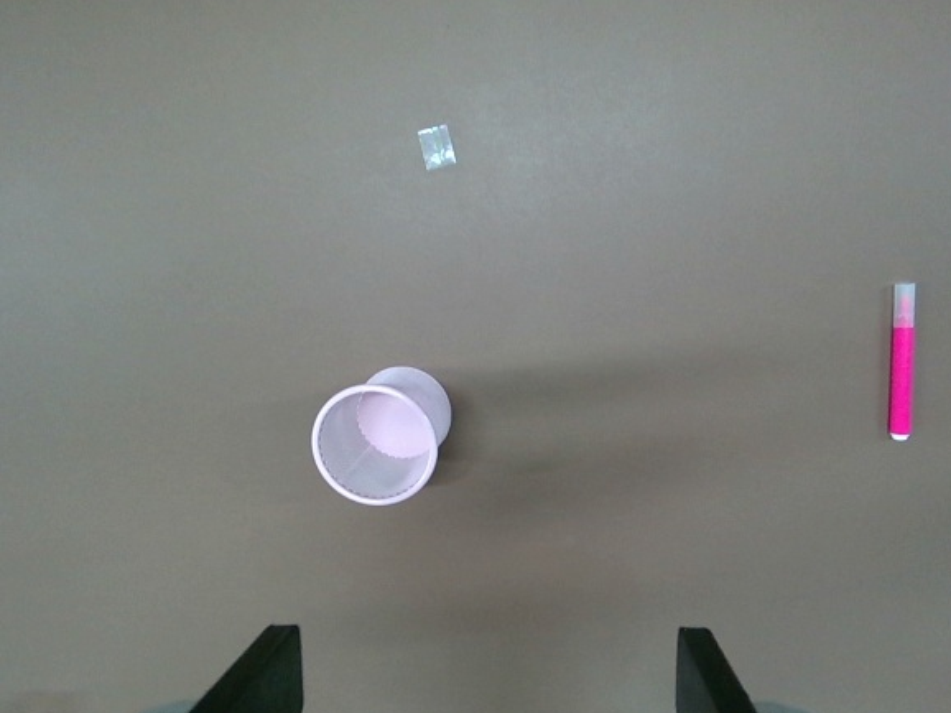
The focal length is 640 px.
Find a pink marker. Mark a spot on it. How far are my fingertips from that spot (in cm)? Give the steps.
Where the fingertips would meet: pixel (491, 642), depth ≈ 16.4 cm
Pink marker: pixel (900, 376), depth ≈ 52.2 cm
Ahead = object depth − fingertip depth = 52.2 − 16.4 = 35.8 cm
Right of the fingertips ≈ 31.5 cm
Down from the fingertips ≈ -8.2 cm
Straight-line distance = √(ahead² + right² + down²) = √(35.8² + 31.5² + (-8.2)²) = 48.4 cm
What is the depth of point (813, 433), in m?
0.54
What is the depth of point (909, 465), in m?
0.55
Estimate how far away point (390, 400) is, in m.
0.54
